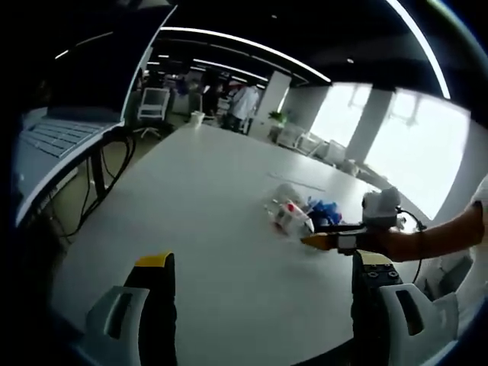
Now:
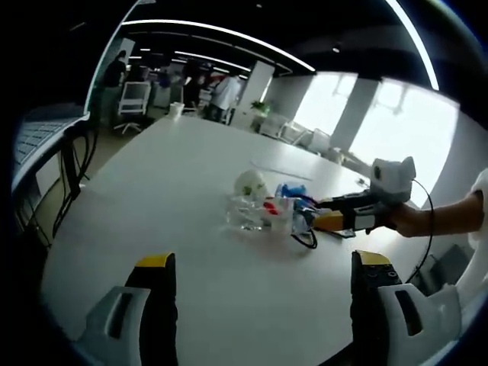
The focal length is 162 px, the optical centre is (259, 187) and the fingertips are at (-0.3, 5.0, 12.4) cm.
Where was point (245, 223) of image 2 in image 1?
[260, 228]
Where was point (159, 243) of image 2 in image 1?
[177, 243]
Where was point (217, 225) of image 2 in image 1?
[232, 230]
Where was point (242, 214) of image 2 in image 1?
[259, 220]
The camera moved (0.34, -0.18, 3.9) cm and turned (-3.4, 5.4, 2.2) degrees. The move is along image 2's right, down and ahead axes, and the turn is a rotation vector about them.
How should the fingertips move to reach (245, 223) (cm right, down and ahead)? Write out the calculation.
Same point in image 1: (260, 228)
Lens distortion: small
Without the rotation = (260, 228) rotated by (3.4, -5.4, -2.2) degrees = (246, 218)
Parallax in y = 218 - 223 = -5 px, too small to triangulate
Depth ≈ 28.5 cm
Right of the camera = (x - centre x) × depth / focal length = (245 - 259) × 28.5 / 162 = -2.5 cm
Down from the camera = (y - centre y) × depth / focal length = (223 - 187) × 28.5 / 162 = 6.3 cm
Offset = (right, down, depth) - fingertips = (-2.5, 6.3, 28.5) - (-0.3, 5.0, 12.4) = (-2.2, 1.3, 16.1) cm
Between the fingers? no
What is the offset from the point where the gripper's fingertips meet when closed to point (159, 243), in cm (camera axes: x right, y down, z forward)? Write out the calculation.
Same point in image 1: (177, 243)
Lens distortion: too large to triangulate
Depth ≈ 19.2 cm
Right of the camera ≈ -14.4 cm
Down from the camera ≈ 8.2 cm
Offset = (right, down, depth) - fingertips = (-14.4, 8.2, 19.2) - (-0.3, 5.0, 12.4) = (-14.1, 3.2, 6.8) cm
Between the fingers? no
